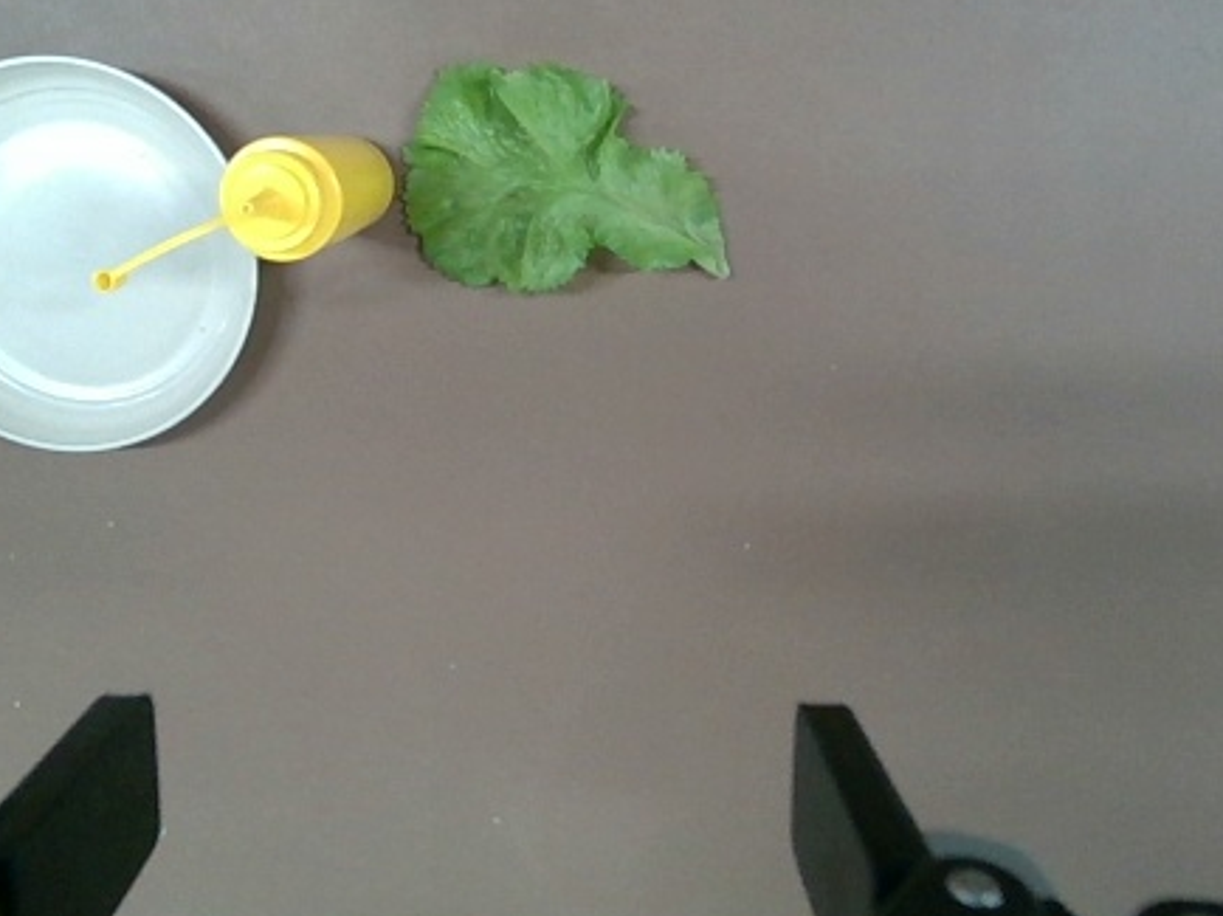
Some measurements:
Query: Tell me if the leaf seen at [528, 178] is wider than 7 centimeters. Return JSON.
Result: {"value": true}
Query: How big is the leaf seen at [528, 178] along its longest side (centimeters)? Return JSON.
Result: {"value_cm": 14.9}
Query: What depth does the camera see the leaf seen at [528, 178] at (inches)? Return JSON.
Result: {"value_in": 21.4}
